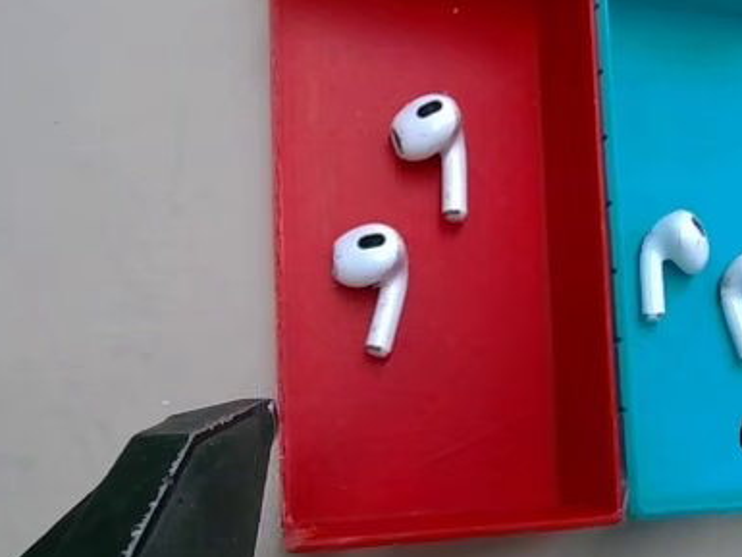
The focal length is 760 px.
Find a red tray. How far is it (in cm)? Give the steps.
Position in the image: (477, 432)
Edge pixels: (279, 236), (604, 224)
Size in the image = √((604 - 279)² + (236 - 224)²) = 325 px
True size ≈ 7.6 cm
Depth = focal length · true size / size in the image = 760 · 7.6 / 325 = 17.8 cm
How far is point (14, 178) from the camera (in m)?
0.168
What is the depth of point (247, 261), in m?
0.180
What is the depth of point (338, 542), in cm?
15.0
